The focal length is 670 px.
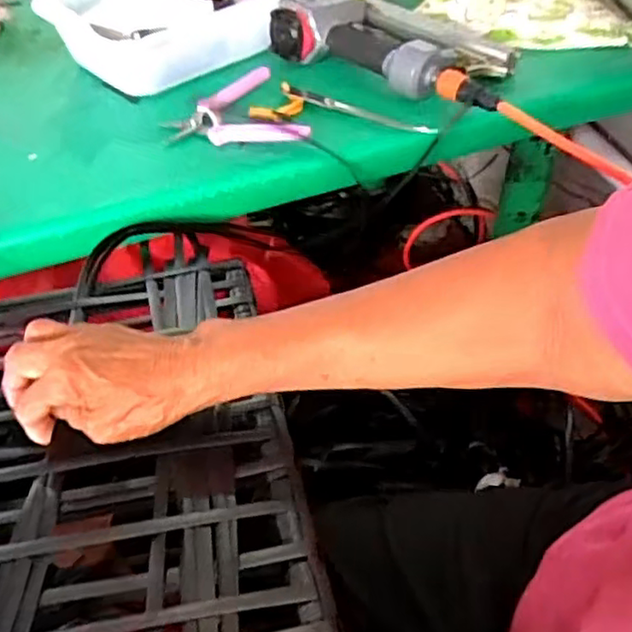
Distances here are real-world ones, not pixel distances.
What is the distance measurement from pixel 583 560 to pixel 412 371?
0.149m

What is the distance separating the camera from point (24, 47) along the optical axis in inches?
32.41

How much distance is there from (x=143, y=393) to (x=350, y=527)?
0.244m

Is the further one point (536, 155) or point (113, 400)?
point (536, 155)

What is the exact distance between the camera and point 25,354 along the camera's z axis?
1.325 ft

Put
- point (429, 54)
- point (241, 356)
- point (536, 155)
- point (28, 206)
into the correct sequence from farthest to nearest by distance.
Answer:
point (536, 155), point (429, 54), point (28, 206), point (241, 356)

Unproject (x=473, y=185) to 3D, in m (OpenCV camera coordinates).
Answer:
(0.288, -0.236, 1.258)

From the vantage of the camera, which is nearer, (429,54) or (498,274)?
(498,274)

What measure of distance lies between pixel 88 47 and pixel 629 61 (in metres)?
0.583

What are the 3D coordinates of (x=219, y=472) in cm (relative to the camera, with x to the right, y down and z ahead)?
(-5.6, 9.2, 38.4)

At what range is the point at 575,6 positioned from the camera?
0.797 meters

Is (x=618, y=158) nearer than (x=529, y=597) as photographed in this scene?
No

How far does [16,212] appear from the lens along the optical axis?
601 mm

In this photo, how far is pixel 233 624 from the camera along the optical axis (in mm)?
311

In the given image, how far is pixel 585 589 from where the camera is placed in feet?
1.155

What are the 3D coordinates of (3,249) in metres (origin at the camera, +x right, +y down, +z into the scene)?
(-0.269, -0.057, 0.571)

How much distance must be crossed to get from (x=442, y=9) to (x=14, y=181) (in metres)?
0.518

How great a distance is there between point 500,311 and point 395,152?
13.75 inches

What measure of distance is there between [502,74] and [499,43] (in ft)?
0.226

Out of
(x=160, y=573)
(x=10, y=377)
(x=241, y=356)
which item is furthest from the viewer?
(x=10, y=377)

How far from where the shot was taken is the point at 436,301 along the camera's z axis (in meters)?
0.366

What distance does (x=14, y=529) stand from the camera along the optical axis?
1.190 ft

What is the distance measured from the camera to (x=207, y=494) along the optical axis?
373 mm
